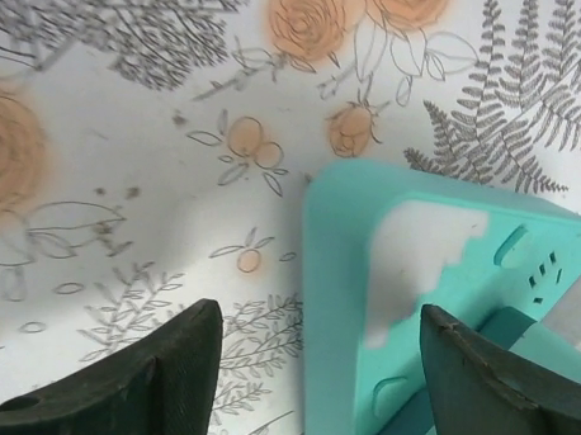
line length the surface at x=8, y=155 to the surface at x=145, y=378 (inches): 3
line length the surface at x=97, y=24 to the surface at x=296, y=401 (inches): 6
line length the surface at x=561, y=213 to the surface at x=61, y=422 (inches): 7
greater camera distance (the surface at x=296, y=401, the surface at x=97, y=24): surface at x=296, y=401
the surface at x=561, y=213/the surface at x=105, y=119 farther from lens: surface at x=561, y=213
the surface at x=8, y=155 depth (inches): 5
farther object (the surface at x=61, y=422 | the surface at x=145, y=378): surface at x=145, y=378
